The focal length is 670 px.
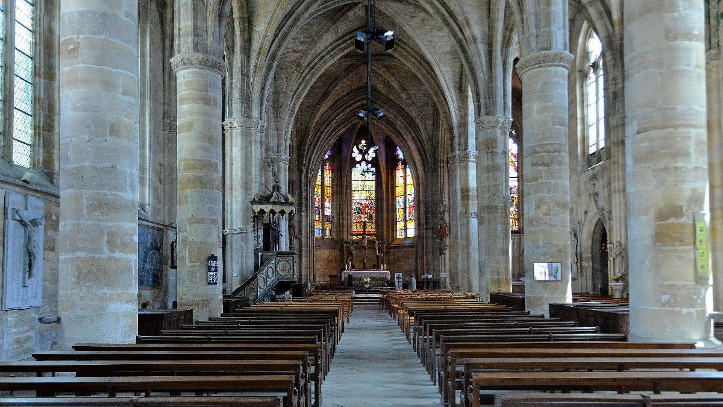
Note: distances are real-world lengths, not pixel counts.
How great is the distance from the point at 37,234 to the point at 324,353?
6.65 meters

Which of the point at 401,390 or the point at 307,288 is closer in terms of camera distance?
the point at 401,390

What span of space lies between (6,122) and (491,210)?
53.6 ft

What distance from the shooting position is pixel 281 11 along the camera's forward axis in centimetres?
2614

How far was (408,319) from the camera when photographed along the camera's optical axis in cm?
1596

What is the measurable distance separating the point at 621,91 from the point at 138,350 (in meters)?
19.9

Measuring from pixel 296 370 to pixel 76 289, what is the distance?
4.06 m

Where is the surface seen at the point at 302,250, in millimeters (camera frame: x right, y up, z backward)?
(-3991, -3160, -45000)

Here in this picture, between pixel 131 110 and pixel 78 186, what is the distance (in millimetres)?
1285

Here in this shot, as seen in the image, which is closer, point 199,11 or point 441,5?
point 199,11

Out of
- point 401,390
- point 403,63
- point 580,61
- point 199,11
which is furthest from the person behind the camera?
point 403,63

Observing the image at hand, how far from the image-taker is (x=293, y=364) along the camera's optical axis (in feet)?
19.3

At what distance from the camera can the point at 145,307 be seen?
1883 cm

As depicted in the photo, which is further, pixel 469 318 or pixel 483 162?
pixel 483 162

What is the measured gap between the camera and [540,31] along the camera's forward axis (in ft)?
54.1

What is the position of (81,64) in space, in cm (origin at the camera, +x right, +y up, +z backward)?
(-371, 184, -884)

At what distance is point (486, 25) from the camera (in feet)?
81.7

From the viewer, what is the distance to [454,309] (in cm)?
1492

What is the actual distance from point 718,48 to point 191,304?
47.9 ft

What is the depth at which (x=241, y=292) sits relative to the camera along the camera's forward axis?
76.0ft

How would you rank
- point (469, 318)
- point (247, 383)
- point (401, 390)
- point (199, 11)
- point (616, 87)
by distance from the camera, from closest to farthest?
1. point (247, 383)
2. point (401, 390)
3. point (469, 318)
4. point (199, 11)
5. point (616, 87)

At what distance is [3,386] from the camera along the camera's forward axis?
4.65 metres

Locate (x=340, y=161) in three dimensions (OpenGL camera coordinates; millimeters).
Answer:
(-1643, 3333, -52875)
